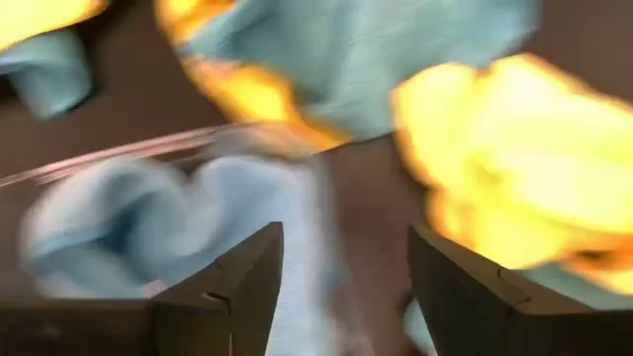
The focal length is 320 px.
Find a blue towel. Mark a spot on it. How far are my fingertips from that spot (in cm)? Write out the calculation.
Where the fingertips would meet: at (349, 235), depth ≈ 10.9 cm
Blue towel: at (43, 63), depth ≈ 21.2 cm
Forward = object depth − fingertip depth = 21.2 − 10.9 = 10.3 cm
Right of the fingertips ≈ -19.4 cm
Down from the fingertips ≈ -9.6 cm
Straight-line distance = √(forward² + right² + down²) = √(10.3² + (-19.4)² + (-9.6)²) = 24.0 cm
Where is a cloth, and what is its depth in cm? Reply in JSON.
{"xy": [131, 226], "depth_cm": 18.6}
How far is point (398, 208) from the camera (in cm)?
24.3
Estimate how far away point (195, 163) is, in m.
0.235
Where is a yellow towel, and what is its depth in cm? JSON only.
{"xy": [32, 18], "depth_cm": 20.6}
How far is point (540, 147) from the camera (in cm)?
20.7
